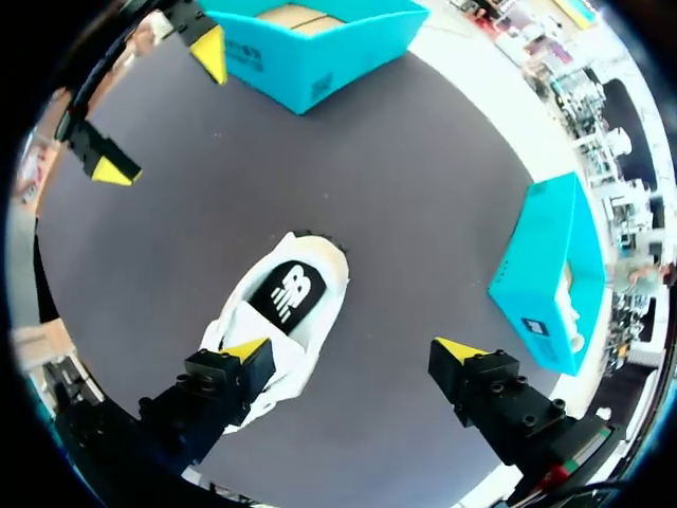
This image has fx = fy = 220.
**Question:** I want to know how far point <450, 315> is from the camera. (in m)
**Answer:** Approx. 0.315 m

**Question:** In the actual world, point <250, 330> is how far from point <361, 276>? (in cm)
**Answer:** Approx. 16.1 cm

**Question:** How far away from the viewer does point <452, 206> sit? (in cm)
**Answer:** Approx. 31.9 cm

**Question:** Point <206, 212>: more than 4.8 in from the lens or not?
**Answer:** Yes

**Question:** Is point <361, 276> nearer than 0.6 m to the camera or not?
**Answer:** Yes

